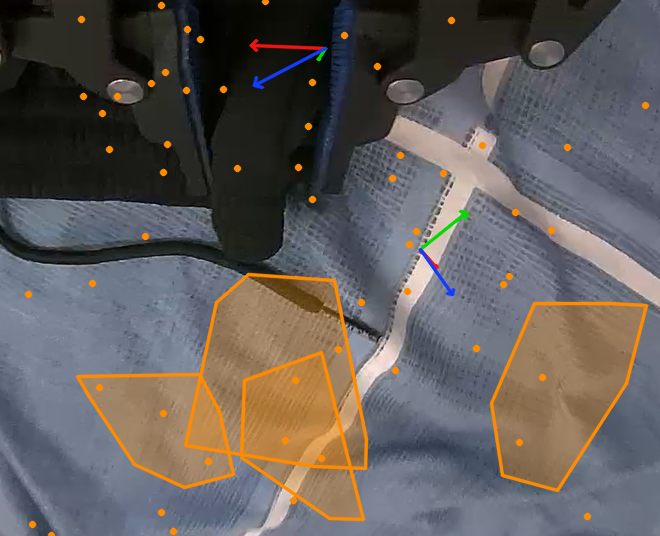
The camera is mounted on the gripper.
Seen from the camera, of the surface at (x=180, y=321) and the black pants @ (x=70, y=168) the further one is the surface at (x=180, y=321).
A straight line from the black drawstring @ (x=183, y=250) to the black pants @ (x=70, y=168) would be 4.4 cm long.
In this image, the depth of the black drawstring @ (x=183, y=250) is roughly 14.3 cm.
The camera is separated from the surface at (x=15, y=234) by 14.1 cm.
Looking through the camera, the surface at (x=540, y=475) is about 16.1 cm away.
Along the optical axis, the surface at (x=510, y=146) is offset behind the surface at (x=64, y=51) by 6.6 cm.
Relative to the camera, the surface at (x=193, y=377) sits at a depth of 15.8 cm.
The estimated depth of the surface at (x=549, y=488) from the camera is 16.3 cm.
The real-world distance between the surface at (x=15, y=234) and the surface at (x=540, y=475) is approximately 21.8 cm.
